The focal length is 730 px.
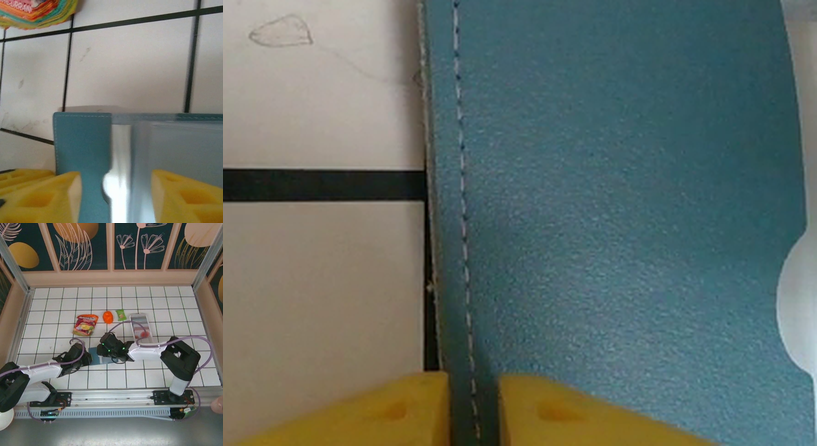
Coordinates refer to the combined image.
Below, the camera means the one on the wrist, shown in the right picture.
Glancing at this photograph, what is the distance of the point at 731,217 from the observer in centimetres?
10.9

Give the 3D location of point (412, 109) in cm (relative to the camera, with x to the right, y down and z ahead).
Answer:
(-1.4, -1.5, 9.3)

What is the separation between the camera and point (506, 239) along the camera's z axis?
9.4cm

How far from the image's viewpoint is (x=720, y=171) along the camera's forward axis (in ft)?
0.354

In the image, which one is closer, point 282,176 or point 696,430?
point 282,176

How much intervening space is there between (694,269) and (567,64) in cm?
3.5

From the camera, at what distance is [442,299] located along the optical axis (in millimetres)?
93

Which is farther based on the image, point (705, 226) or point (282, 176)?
point (705, 226)

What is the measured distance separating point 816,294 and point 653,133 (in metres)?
0.045

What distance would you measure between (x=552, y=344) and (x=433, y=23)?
44 mm

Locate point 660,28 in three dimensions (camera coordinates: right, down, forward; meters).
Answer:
(0.020, -0.028, 0.102)

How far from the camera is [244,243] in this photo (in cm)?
8.4

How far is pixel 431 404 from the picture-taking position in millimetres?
82

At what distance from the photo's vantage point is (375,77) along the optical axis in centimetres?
9.1

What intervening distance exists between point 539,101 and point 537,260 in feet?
0.068

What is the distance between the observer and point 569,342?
0.099 m
